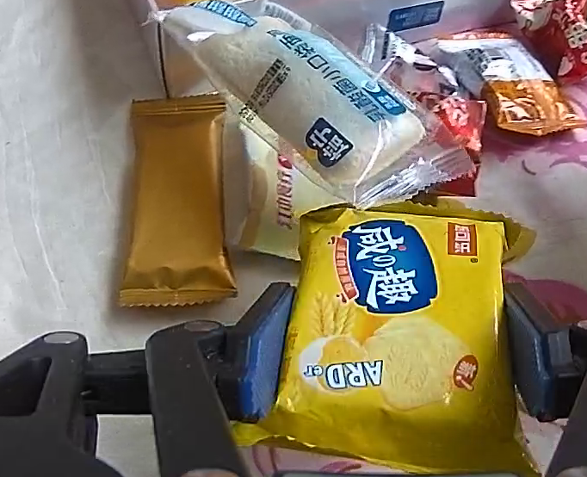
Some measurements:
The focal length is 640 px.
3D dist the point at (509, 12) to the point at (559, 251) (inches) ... 5.9
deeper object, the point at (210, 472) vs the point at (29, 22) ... point at (29, 22)
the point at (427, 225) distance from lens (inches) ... 6.1
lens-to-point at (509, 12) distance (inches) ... 12.5
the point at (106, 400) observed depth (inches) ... 3.9
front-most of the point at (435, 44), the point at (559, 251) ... point at (559, 251)
